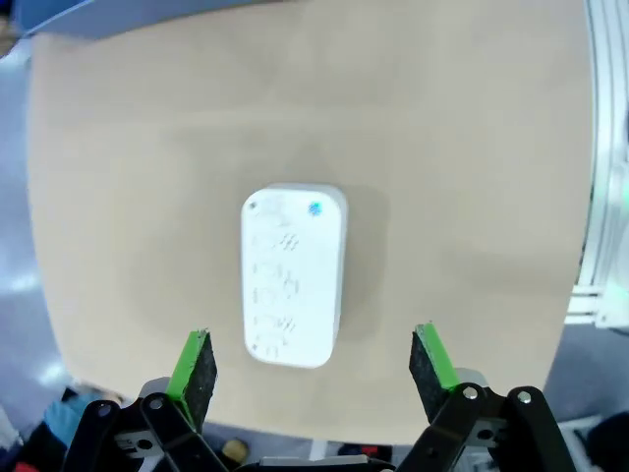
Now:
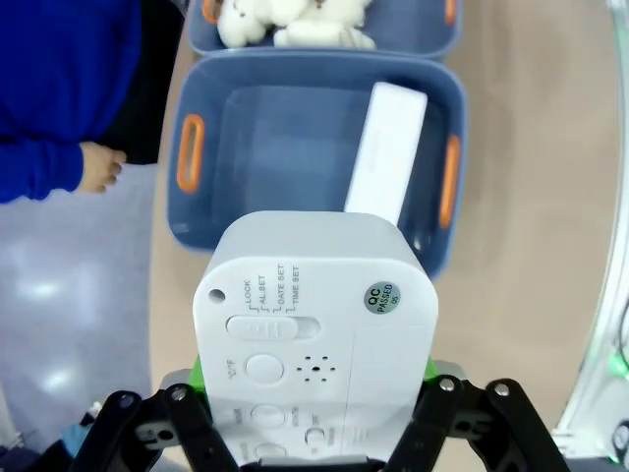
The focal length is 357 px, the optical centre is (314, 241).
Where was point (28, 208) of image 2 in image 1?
out of view
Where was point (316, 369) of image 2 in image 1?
moved
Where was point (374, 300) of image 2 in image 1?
moved
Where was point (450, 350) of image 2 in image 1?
[386, 106]
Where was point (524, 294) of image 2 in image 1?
[475, 18]
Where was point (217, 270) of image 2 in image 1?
moved
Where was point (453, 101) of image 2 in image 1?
out of view
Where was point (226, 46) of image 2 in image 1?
out of view
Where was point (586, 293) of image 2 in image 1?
[565, 24]
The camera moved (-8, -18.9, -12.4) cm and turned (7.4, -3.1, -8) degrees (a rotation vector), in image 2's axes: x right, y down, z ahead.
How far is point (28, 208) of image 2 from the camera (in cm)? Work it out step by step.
Same point in image 1: out of view, so can't triangulate
Depth by eye ~ 169.4 cm
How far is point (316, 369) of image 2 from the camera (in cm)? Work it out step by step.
Same point in image 1: it moved, so can't triangulate
Depth by eye ~ 9.7 cm
